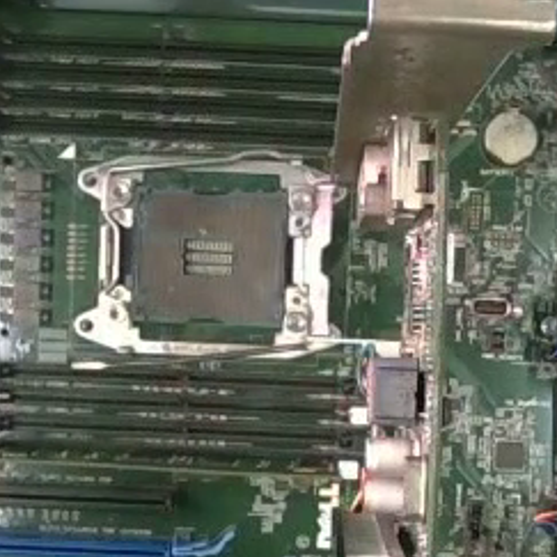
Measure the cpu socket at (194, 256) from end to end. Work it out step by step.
True span: about 8.5 cm
Edge pixels: (99, 254), (319, 259)
Span in pixels = sqrt((319 - 99)^2 + (259 - 254)^2) = 220 px
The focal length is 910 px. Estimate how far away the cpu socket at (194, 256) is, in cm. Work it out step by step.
Depth = focal length * true span / span in pixels = 910 * 8.5 / 220 = 35.2 cm
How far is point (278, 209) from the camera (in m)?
0.34
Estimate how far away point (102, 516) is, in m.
0.36
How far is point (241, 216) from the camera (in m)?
0.35
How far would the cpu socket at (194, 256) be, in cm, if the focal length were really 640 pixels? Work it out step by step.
Depth = focal length * true span / span in pixels = 640 * 8.5 / 220 = 24.7 cm
